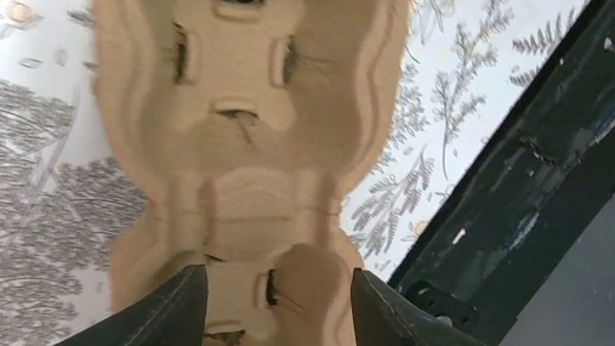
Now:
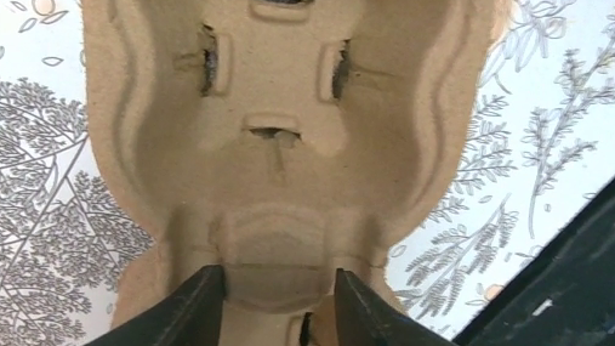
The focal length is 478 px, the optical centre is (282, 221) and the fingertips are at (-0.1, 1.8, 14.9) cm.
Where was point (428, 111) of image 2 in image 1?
[366, 87]
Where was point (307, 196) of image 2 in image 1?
[275, 161]
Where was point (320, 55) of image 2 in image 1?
[272, 48]
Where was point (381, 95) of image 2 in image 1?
[326, 77]
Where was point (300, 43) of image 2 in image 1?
[254, 38]
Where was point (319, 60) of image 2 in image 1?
[271, 52]
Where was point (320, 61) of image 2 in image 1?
[272, 53]
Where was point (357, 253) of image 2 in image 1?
[316, 206]
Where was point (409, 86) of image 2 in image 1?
[349, 69]
